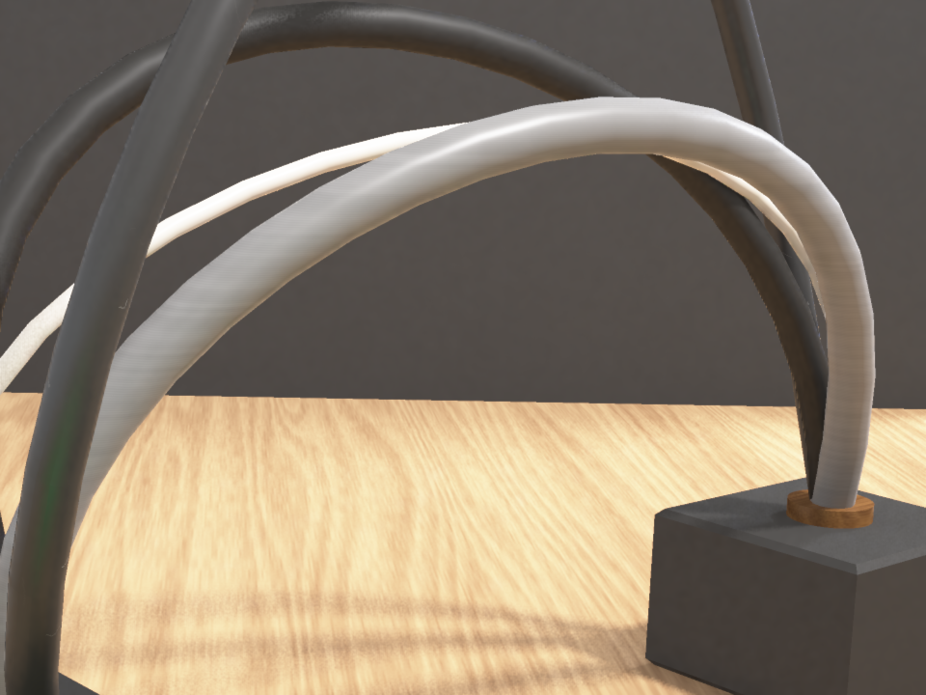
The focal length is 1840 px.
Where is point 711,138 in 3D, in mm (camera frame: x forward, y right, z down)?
(418, 56, -47)

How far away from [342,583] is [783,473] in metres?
0.255

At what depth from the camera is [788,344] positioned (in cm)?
51.3

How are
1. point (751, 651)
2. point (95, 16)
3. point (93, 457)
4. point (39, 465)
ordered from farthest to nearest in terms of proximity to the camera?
1. point (95, 16)
2. point (751, 651)
3. point (93, 457)
4. point (39, 465)

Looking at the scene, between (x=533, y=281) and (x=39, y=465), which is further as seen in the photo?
(x=533, y=281)

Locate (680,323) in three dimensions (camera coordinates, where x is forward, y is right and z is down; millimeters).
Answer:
(919, 109, -12)

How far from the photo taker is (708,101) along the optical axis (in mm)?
900

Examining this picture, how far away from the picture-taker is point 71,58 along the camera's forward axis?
2.819 ft

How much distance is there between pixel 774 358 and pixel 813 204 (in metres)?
0.485

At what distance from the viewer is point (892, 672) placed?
19.99 inches

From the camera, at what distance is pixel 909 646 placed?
1.678 feet

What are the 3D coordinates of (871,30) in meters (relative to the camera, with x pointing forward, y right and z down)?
(0.904, 0.201, -0.156)

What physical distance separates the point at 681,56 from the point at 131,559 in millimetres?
406

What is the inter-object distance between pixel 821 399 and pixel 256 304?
211 millimetres

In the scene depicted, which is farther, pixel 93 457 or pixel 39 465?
pixel 93 457

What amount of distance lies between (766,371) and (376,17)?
0.536 meters

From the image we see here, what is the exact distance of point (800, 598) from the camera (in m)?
0.503

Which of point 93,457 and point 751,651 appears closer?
point 93,457

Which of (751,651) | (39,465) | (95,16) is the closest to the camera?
(39,465)

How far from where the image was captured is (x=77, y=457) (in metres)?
0.316

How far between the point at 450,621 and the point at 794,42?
431mm

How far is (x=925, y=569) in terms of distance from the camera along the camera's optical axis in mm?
511

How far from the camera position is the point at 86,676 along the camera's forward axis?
51.7cm
